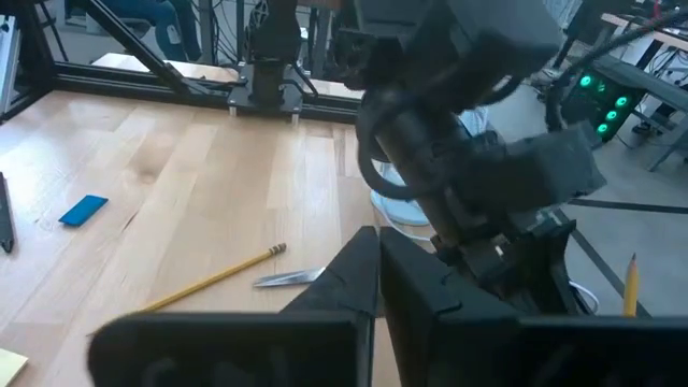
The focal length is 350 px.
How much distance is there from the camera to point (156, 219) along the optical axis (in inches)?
15.37

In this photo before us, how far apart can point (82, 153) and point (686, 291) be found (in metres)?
2.293

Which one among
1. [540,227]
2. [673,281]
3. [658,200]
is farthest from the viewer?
[658,200]

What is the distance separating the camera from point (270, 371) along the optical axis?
36 mm

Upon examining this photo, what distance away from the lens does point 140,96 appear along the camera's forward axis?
589 millimetres

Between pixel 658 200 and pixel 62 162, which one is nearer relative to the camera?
pixel 62 162

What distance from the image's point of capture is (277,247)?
1.246 feet

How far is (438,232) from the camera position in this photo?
22.3 cm

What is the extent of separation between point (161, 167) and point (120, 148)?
72 millimetres

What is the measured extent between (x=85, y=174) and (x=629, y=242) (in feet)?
7.579

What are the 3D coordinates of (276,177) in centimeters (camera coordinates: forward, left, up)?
(48.5, 9.3, 1.8)

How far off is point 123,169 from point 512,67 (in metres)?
0.460

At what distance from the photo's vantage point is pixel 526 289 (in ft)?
0.705

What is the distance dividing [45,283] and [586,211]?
2356 millimetres

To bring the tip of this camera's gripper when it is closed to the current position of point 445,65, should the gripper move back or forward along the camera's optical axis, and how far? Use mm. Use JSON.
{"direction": "forward", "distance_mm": 87}

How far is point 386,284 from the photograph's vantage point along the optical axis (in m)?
0.092

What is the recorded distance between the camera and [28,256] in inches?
12.93

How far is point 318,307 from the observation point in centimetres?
6.0

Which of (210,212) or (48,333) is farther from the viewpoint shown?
(210,212)

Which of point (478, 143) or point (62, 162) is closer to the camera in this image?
point (478, 143)

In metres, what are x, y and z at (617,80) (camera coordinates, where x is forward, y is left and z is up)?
(2.580, -2.052, 0.827)

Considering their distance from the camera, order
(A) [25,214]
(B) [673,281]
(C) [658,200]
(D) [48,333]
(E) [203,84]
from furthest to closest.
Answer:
(C) [658,200] > (B) [673,281] > (E) [203,84] > (A) [25,214] > (D) [48,333]

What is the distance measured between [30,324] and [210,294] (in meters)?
0.137

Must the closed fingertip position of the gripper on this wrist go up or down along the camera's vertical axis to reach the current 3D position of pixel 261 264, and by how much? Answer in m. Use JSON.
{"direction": "down", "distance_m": 0.059}

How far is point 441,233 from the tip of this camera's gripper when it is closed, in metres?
0.122

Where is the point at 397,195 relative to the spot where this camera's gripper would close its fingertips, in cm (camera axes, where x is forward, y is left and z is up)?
(13.7, -2.7, 1.5)

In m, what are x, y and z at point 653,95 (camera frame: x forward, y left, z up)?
(2.452, -2.201, 0.678)
